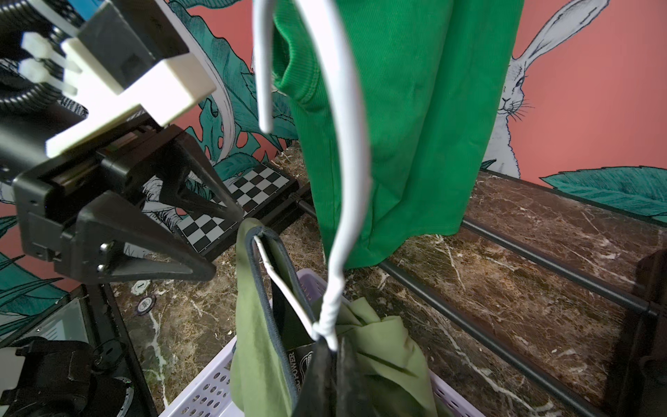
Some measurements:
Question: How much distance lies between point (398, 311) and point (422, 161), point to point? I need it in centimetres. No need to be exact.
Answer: roughly 22 cm

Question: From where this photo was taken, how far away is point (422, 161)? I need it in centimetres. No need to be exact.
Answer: roughly 34 cm

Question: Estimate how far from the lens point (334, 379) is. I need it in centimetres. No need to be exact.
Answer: roughly 8 cm

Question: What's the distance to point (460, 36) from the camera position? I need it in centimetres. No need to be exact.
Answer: roughly 25 cm

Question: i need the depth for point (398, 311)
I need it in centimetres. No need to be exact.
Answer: roughly 38 cm

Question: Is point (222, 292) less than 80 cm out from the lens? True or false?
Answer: true

